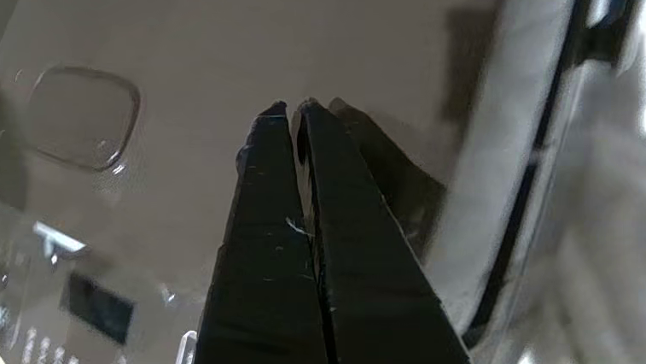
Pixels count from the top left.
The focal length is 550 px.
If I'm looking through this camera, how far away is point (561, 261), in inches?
12.6
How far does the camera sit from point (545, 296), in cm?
31.9
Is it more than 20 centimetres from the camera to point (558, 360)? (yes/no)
Yes.
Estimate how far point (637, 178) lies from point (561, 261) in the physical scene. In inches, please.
2.4
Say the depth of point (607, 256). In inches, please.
12.4
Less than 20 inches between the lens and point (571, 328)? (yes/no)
Yes.
